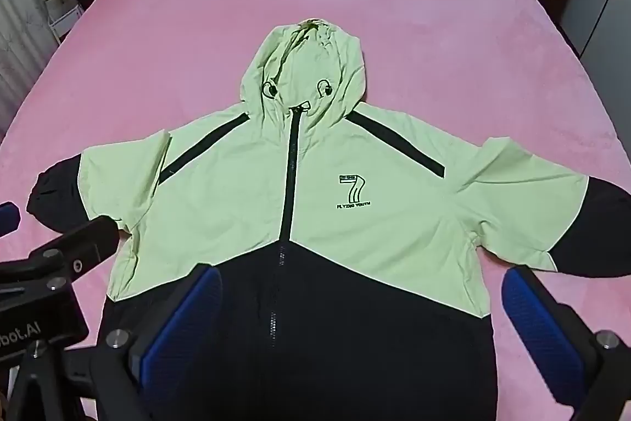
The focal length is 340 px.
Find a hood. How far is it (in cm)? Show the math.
Position in the image: (310, 64)
Edges: (242, 81), (363, 67)
Size in pixels = sqrt((363 - 242)^2 + (81 - 67)^2) = 122 px
Actual size ≈ 23.7 cm
Distance from the camera = focal length * actual size / size in pixels = 340 * 23.7 / 122 = 66.0 cm
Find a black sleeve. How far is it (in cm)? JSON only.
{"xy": [608, 240], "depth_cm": 43.9}
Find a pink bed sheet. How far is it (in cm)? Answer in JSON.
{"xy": [462, 49], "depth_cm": 71.4}
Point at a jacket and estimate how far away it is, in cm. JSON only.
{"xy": [343, 217], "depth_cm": 48.8}
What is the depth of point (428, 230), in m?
0.460
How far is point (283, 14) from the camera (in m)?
0.798
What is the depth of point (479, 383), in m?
0.333
